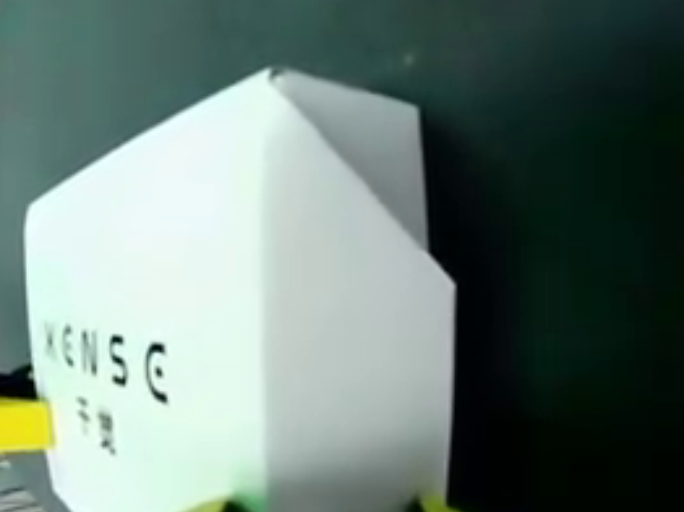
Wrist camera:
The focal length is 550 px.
What is the depth value of the point at (90,228)?
Answer: 15.6 centimeters
Does the point at (643,142) appear deeper in the image than the point at (447,432)?
Answer: no
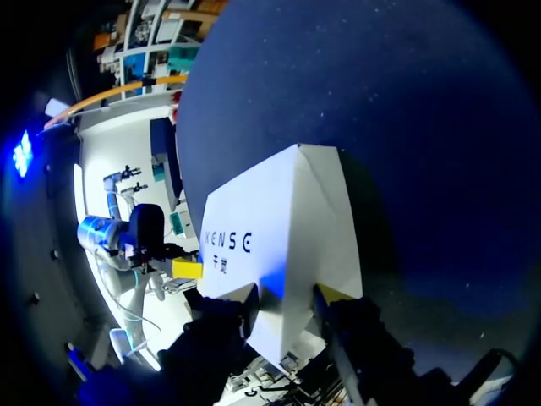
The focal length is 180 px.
What is the depth value of the point at (192,139)?
Answer: 43.2 centimeters
Does the point at (313,326) appear deeper in the image than the point at (261,223)?
Answer: yes
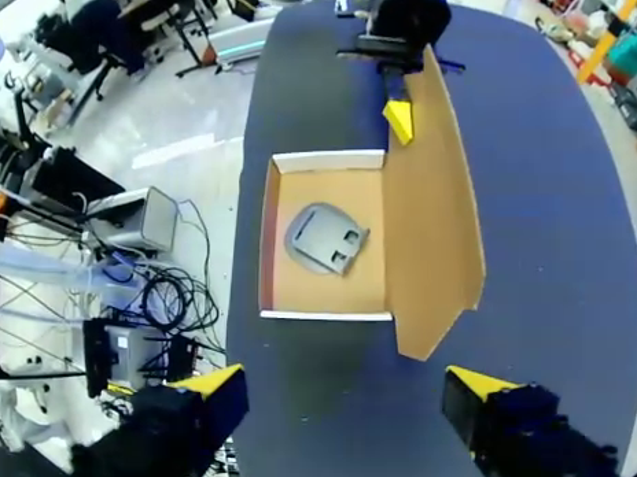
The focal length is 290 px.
What is the depth value of the point at (176,56)?
Answer: 177.6 centimeters
Does the point at (231,34) appear deeper in the image than the point at (301,322)?
Answer: yes
